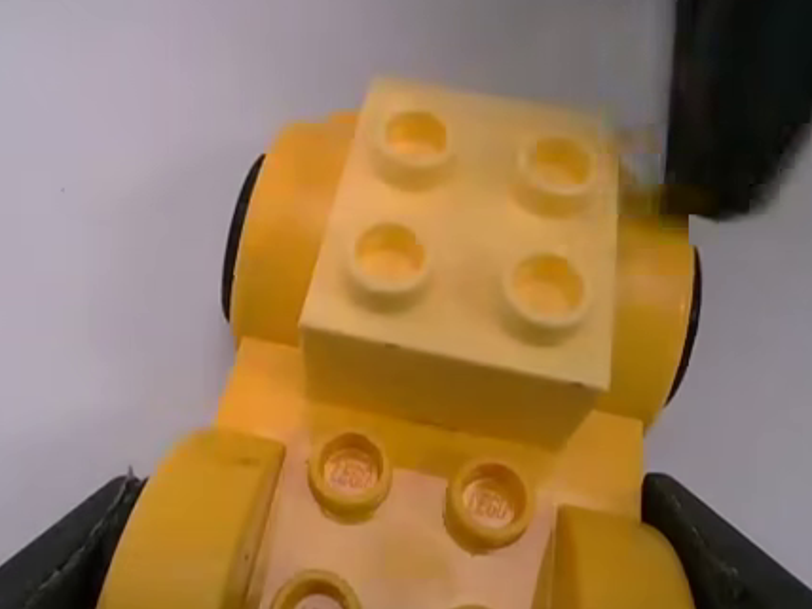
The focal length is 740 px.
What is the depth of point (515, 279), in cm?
7.3
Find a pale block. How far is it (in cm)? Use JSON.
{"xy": [460, 245], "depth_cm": 7.6}
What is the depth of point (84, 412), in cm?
10.6
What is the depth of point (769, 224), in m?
0.130
